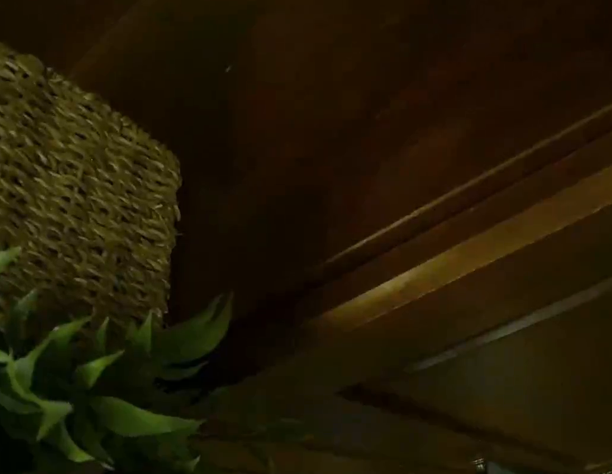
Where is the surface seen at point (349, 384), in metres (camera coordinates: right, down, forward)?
(0.020, 0.068, 0.266)

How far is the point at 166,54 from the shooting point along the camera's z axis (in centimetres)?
35.9

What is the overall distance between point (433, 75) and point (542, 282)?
87mm

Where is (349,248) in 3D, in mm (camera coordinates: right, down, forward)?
(16, 3, 214)

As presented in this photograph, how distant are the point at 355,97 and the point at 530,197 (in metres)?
0.087

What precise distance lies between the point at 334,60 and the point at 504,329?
138mm

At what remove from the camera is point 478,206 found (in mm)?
195

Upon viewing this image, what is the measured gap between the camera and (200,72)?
0.324 meters

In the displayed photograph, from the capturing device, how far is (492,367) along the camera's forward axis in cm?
28.6

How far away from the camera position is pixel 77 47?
43.3 cm

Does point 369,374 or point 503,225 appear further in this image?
point 369,374

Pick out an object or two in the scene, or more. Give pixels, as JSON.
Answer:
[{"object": "pot", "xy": [12, 188]}]

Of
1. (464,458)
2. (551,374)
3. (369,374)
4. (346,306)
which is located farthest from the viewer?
(464,458)

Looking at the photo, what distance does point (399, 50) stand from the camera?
23.4 centimetres

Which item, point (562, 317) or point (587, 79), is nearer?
point (587, 79)

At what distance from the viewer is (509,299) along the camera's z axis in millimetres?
222

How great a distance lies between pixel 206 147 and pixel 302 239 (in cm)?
9.3

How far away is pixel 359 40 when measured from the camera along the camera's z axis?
25.1 centimetres
